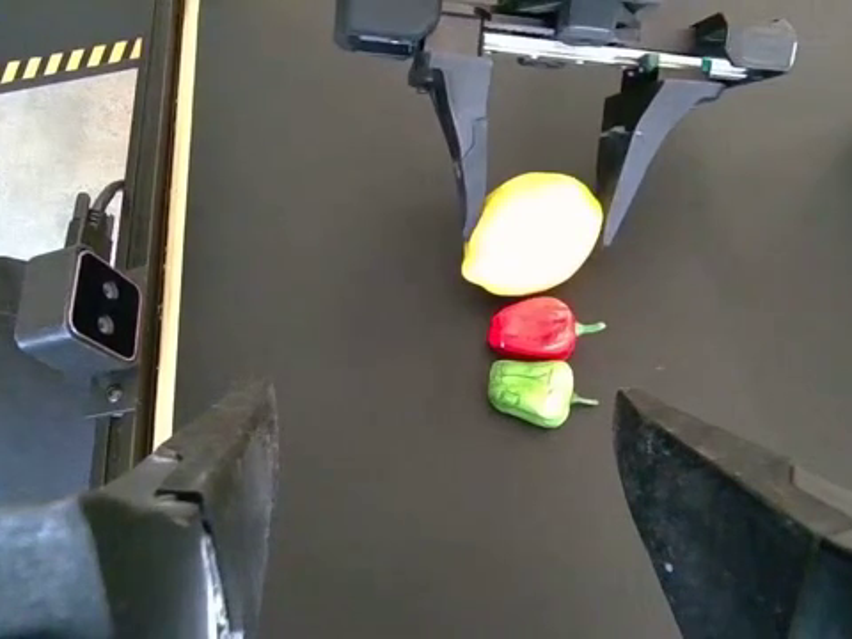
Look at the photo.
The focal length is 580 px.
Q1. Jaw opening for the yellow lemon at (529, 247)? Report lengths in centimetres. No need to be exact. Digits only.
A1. 5

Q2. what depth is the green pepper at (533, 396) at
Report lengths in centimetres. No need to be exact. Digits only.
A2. 24

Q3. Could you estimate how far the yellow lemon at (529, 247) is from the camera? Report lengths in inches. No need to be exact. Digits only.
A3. 10

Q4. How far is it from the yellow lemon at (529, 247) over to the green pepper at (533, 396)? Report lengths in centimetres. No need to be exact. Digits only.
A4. 7

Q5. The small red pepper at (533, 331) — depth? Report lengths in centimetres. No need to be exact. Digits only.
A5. 25

